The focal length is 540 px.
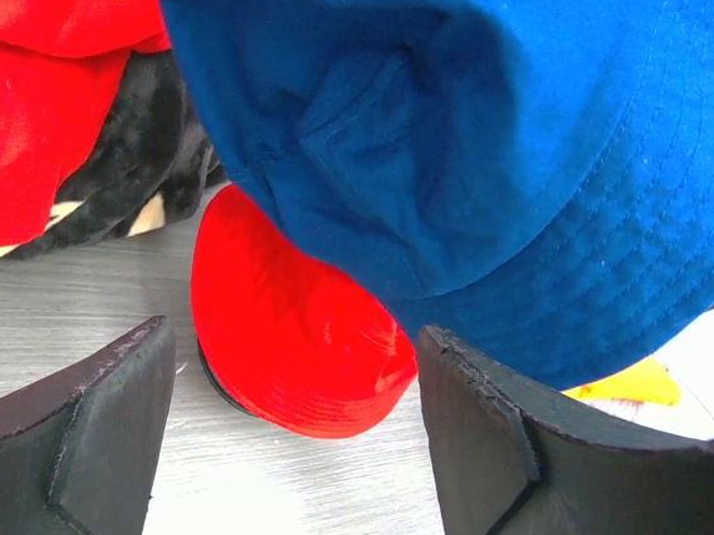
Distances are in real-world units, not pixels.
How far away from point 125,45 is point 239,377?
238 millimetres

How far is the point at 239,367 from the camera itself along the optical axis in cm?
39.5

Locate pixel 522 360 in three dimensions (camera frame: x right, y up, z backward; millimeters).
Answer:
(51, -29, -175)

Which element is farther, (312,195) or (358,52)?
(312,195)

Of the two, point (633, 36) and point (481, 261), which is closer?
point (633, 36)

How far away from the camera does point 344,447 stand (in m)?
0.539

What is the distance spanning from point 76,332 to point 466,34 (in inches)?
16.37

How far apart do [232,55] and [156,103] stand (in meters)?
0.187

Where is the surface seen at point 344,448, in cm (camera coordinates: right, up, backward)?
(-1.4, -18.1, -53.9)

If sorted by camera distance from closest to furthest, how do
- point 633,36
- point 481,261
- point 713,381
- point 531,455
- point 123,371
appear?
point 531,455, point 123,371, point 633,36, point 481,261, point 713,381

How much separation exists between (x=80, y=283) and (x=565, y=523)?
465 mm

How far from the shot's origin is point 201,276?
0.393m

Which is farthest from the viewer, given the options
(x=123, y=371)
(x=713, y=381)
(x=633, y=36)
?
(x=713, y=381)

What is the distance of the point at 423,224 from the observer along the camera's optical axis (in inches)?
6.38

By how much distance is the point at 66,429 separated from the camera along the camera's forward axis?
0.077 meters

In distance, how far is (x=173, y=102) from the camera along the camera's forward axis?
335mm

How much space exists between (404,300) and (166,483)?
338 millimetres

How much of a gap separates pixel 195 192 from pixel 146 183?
0.320 feet

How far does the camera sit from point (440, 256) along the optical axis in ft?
0.537

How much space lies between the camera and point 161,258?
0.504 metres

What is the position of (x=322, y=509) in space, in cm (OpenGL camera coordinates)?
(-3.3, -22.6, -49.8)

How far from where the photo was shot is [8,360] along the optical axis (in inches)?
15.44

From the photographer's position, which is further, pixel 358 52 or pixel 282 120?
pixel 282 120
